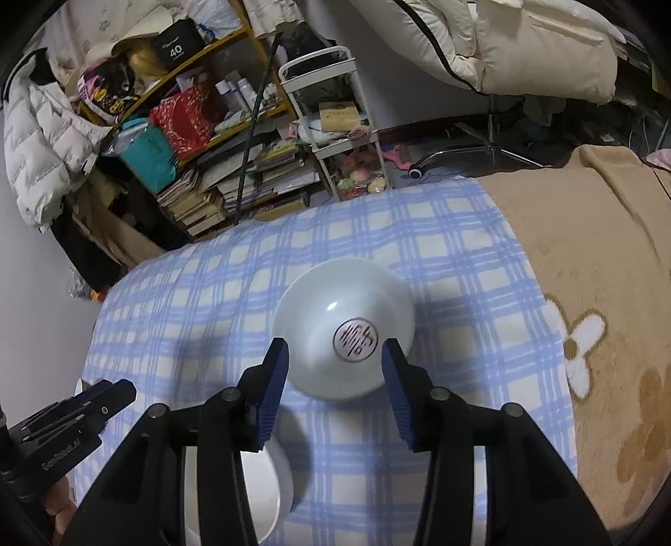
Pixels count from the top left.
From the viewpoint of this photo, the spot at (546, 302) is 17.5 cm away.
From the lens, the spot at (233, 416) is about 6.8 cm away.
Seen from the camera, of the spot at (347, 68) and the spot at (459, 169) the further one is the spot at (459, 169).
